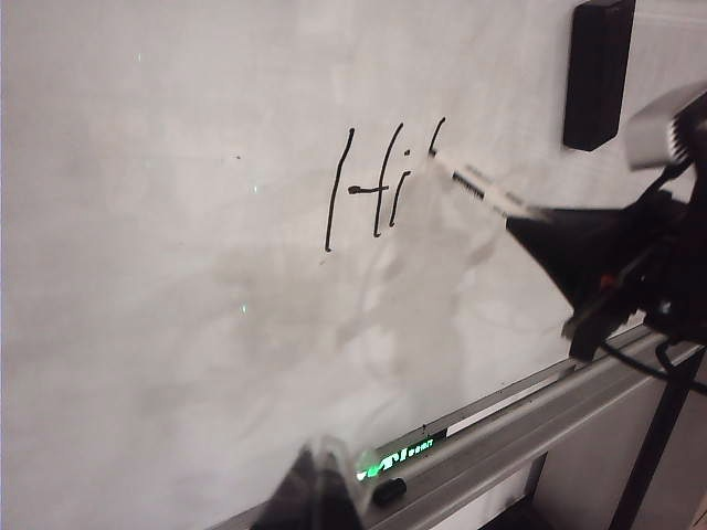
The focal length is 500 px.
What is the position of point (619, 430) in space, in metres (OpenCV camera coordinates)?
(0.653, 0.418, 1.286)

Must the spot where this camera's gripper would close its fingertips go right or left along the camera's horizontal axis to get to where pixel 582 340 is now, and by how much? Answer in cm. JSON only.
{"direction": "right", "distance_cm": 11.2}

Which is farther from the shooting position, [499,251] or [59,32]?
[499,251]

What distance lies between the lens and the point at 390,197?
36.7 cm

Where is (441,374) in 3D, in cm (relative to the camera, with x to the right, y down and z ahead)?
(8.0, 11.1, 51.3)

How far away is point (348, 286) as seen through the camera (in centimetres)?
37.7

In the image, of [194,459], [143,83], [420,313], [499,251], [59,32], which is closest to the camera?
[59,32]

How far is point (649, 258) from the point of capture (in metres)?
0.263

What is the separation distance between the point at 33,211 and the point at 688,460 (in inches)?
53.66

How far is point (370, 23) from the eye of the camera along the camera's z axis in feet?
0.981

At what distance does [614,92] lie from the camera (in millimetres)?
434

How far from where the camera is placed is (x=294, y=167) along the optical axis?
1.005 ft

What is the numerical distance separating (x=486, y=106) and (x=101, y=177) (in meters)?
0.279

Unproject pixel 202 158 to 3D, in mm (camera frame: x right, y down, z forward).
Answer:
(-86, -58, 270)

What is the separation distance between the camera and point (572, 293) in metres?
0.295

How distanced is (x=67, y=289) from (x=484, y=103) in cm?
30.9

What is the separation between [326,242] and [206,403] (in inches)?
5.36

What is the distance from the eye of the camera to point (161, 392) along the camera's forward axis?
315 mm

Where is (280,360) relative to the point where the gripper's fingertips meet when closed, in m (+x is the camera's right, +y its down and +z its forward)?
(-0.051, 0.031, 0.270)

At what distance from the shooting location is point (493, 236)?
46.9 centimetres

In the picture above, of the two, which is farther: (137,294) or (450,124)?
(450,124)

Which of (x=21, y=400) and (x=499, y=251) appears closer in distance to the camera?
(x=21, y=400)

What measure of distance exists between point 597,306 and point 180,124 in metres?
0.230

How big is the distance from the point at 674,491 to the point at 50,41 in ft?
4.761

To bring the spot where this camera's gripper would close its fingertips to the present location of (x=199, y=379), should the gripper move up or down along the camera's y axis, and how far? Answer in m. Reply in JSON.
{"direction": "down", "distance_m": 0.036}

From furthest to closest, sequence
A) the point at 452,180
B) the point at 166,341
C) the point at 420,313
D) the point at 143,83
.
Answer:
the point at 420,313
the point at 452,180
the point at 166,341
the point at 143,83

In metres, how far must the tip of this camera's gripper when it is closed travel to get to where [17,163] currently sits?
0.206
